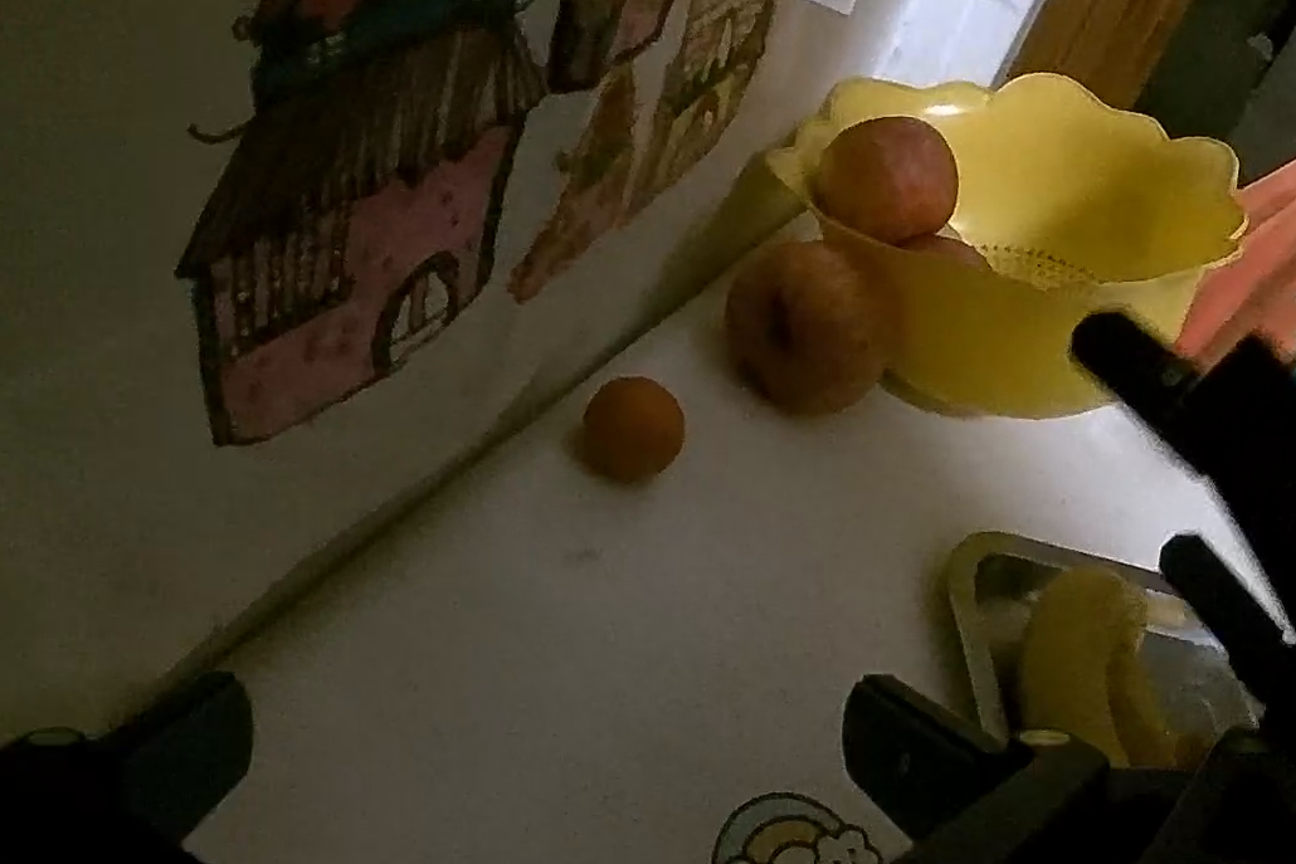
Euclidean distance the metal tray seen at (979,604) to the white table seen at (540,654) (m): 0.173
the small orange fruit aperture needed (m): 0.034
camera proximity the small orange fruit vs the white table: white table
